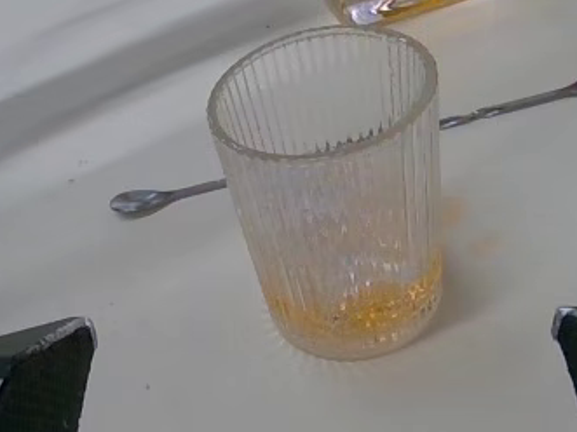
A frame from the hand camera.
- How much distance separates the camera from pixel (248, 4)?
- 44.7 cm.
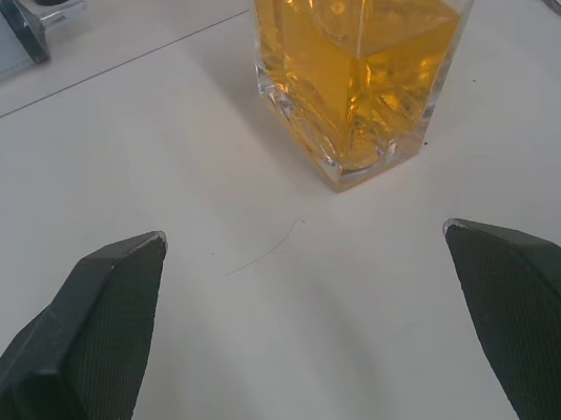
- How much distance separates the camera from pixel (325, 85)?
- 17.1 cm.
